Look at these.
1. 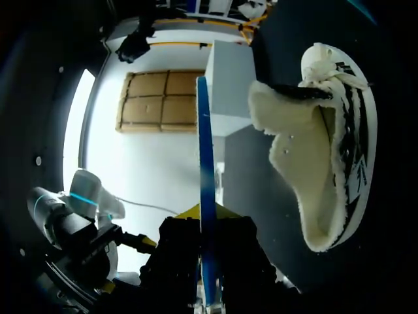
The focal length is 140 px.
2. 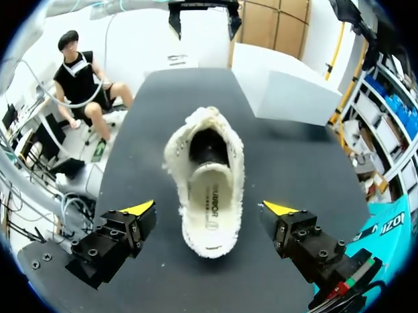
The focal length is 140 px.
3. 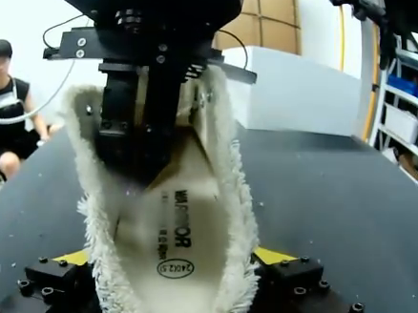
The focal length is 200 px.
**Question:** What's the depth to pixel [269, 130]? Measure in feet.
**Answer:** 1.2 ft.

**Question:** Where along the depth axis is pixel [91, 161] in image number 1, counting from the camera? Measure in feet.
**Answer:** 4.5 ft.

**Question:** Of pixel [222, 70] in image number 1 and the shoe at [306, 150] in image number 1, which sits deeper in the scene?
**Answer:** Pixel [222, 70] in image number 1.

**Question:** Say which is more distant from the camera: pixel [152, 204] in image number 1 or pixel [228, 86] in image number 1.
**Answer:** Pixel [152, 204] in image number 1.

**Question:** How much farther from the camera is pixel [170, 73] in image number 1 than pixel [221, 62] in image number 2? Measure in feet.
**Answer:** 0.8 ft.

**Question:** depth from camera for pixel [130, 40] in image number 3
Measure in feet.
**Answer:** 0.3 ft.

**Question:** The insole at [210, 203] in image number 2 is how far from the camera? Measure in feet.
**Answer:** 0.6 ft.

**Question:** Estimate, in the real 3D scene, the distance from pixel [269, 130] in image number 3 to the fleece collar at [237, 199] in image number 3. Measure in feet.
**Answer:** 1.0 ft.

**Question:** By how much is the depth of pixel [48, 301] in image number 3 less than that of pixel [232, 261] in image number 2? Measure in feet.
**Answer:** 0.4 ft.

